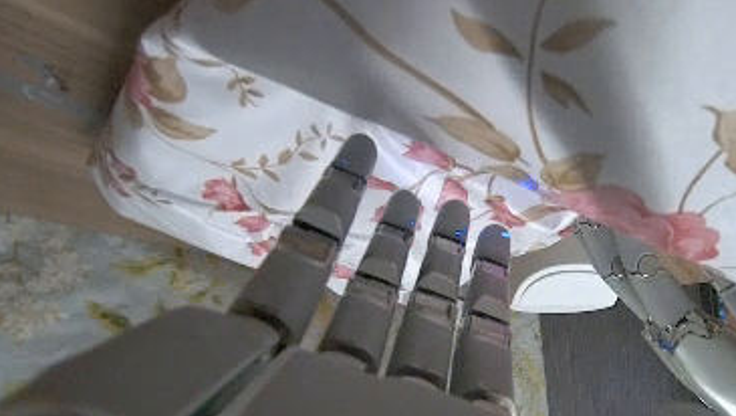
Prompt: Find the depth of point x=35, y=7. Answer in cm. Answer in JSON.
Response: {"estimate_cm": 24}

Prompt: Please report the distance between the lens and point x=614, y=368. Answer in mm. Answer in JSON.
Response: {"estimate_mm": 1803}

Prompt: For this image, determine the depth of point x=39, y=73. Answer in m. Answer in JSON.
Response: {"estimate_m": 0.29}

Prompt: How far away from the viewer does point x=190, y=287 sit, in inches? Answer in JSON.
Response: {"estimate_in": 23}

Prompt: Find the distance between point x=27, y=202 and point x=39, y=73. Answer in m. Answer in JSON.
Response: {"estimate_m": 0.23}

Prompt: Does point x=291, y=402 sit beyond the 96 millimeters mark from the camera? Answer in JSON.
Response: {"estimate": false}

